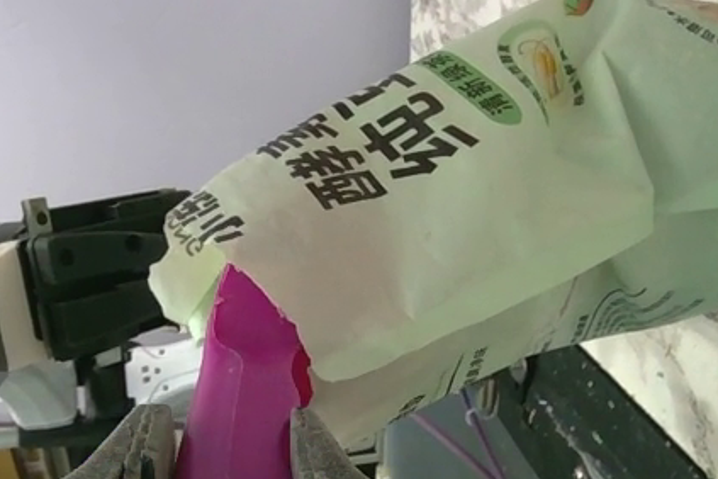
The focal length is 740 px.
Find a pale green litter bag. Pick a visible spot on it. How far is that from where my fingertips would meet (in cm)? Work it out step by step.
Where the fingertips would meet: at (232, 417), depth: about 14.9 cm
Pale green litter bag: at (632, 165), depth: about 21.9 cm
Ahead = object depth - fingertip depth = 21.9 - 14.9 = 7.0 cm
Right of the fingertips: about 11.7 cm
Down from the fingertips: about -6.6 cm
Distance = sqrt(ahead^2 + right^2 + down^2) = sqrt(7.0^2 + 11.7^2 + (-6.6)^2) = 15.1 cm
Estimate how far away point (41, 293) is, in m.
0.344
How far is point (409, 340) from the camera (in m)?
0.192
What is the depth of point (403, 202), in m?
0.200
